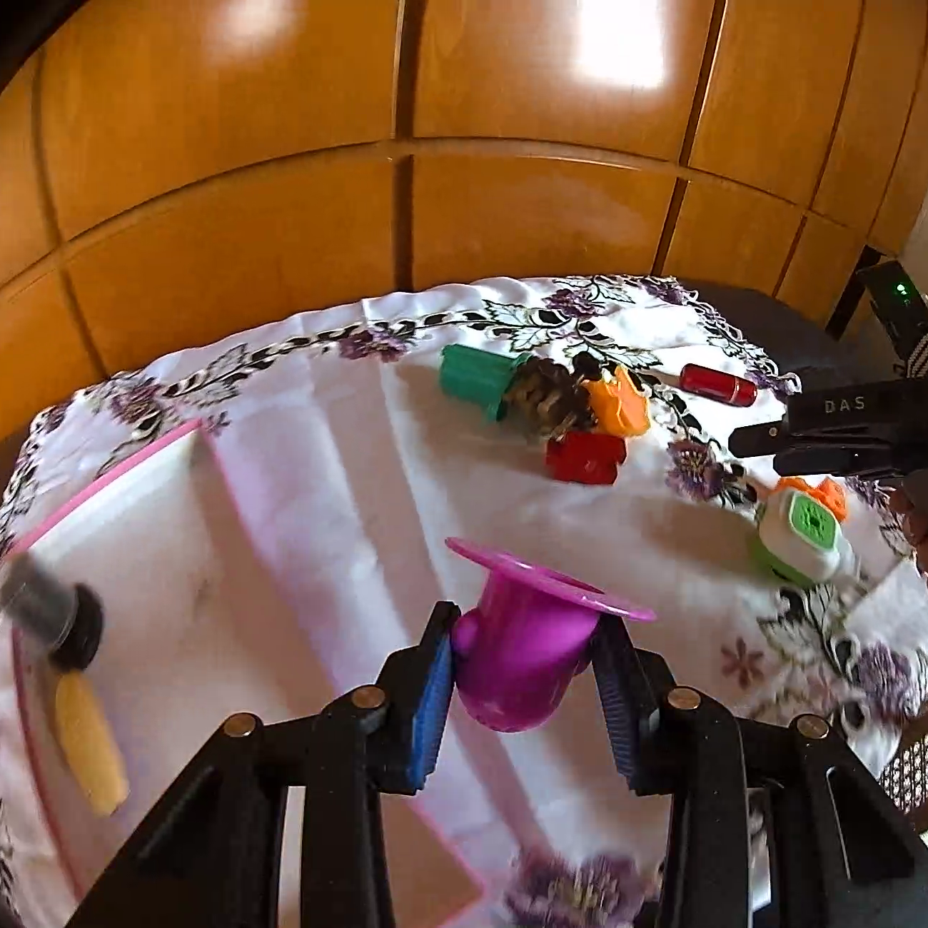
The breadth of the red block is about 3 cm.
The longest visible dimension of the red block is 5 cm.
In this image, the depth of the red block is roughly 26 cm.
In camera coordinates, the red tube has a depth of 35 cm.
